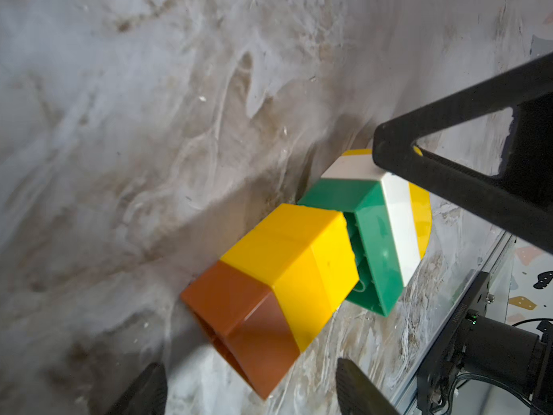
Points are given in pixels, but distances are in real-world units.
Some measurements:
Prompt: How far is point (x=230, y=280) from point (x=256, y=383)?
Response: 31 millimeters or so.

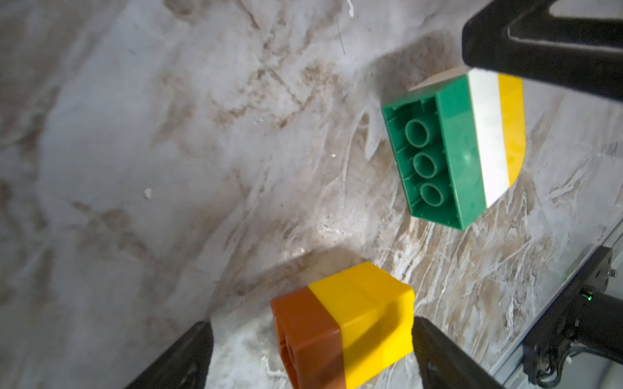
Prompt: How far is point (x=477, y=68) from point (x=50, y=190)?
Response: 158 millimeters or so.

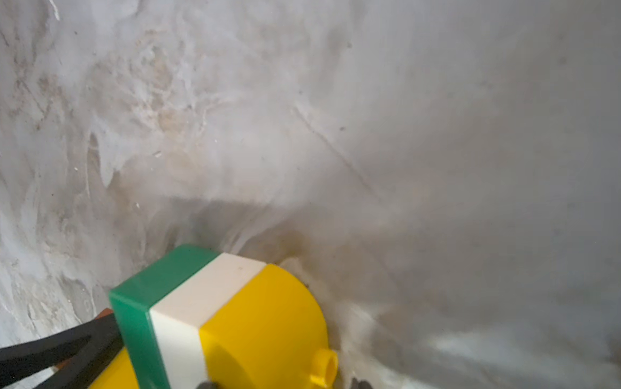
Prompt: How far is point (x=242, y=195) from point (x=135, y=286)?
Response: 41 millimeters or so.

